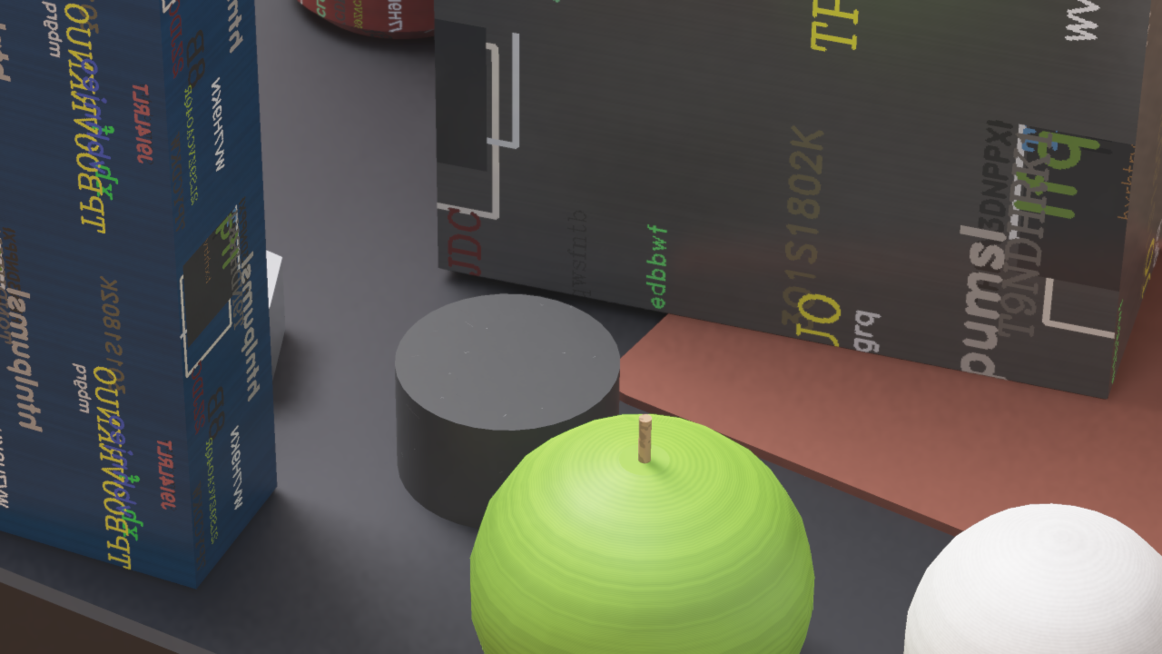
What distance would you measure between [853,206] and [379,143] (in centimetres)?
14.5

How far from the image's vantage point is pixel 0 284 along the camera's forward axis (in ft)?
2.68

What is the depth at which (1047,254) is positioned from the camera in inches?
34.55

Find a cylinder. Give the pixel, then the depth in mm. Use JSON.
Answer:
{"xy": [494, 394], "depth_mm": 855}

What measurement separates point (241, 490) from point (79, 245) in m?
0.08

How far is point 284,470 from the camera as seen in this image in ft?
2.88

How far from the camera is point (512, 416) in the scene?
0.85 metres

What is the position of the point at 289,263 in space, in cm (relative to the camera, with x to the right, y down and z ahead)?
(-6.8, -1.5, 93.9)

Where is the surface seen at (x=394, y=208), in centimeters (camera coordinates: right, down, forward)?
(-4.4, -2.8, 95.7)

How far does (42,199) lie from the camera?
0.80m

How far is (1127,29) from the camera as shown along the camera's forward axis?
838 millimetres

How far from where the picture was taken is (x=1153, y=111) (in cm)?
87.4

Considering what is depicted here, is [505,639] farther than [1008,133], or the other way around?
[1008,133]

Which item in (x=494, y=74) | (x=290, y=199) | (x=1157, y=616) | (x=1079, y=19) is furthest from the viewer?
(x=290, y=199)

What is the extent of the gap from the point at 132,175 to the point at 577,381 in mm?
121

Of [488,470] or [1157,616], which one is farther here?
[488,470]

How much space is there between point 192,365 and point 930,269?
0.571 ft

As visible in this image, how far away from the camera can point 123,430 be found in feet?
2.71
